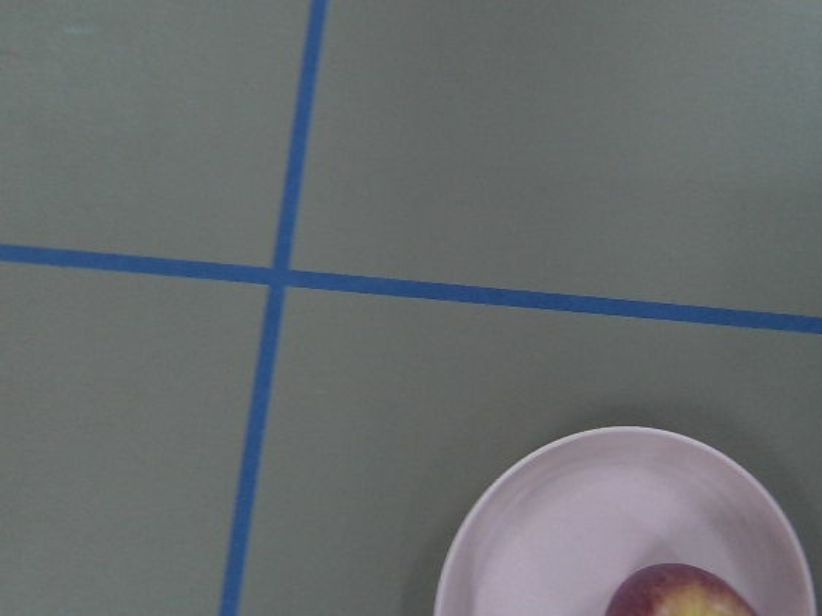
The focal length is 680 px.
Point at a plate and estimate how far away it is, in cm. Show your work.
Position in the image: (599, 505)
Edge pixels: (448, 551), (802, 551)
Apparent size = 802 - 448 = 354 px
Physical size ≈ 18.7 cm
Distance from the camera = focal length * physical size / apparent size = 680 * 18.7 / 354 = 35.9 cm
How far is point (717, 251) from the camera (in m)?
0.41
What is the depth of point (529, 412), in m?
0.39
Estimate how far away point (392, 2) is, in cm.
42.4
